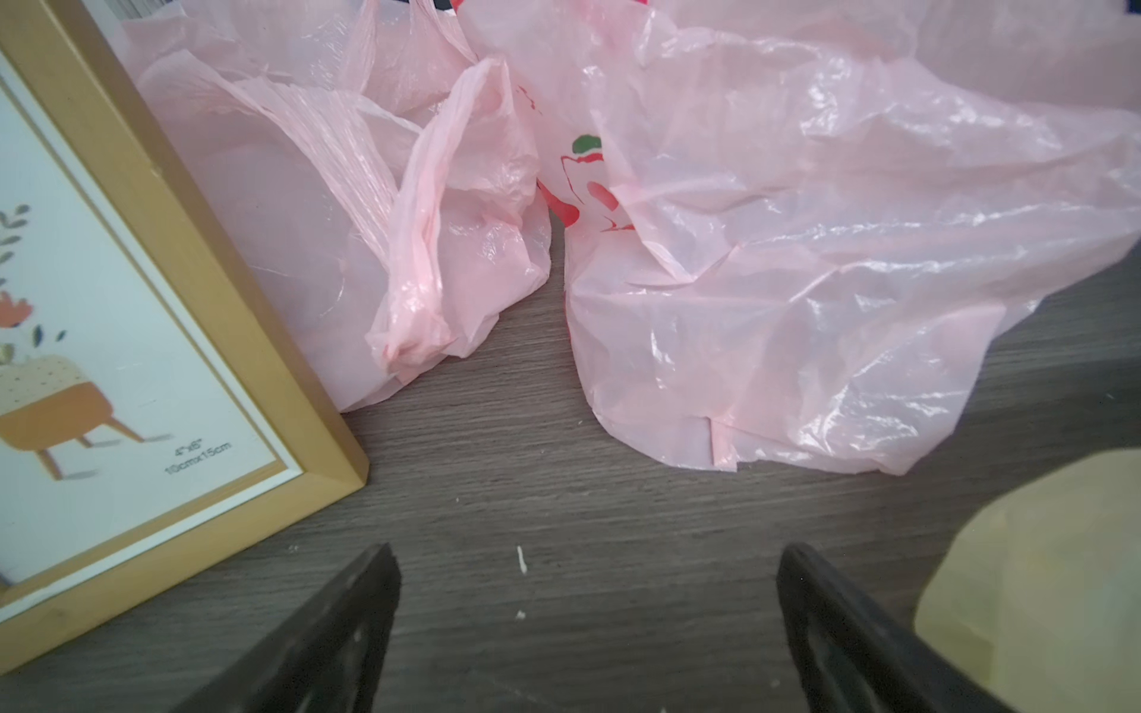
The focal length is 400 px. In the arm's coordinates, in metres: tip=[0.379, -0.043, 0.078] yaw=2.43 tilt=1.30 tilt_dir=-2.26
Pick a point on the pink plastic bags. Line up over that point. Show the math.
Pink plastic bags: at (803, 278)
Going straight down, the gripper lands at: (595, 644)
Gap right in the image ≈ 0.079 m
Gap up in the image ≈ 0.079 m
Image right, in the arm's axes = (cos(yaw), sin(yaw)) = (cos(2.43), sin(2.43)) = (-0.757, 0.653)
Image up, in the arm's axes = (-sin(yaw), cos(yaw)) = (-0.653, -0.757)
Move = gap right × image right + gap up × image up = 0.079 × (-0.757, 0.653) + 0.079 × (-0.653, -0.757) = (-0.111, -0.008) m
New position = tip + move = (0.379, -0.043) + (-0.111, -0.008) = (0.268, -0.051) m
Distance to move = √((-0.111)² + (-0.008)²) = 0.111 m
Already lined up (within 0.02 m)? 0.111 ≥ 0.02, so no
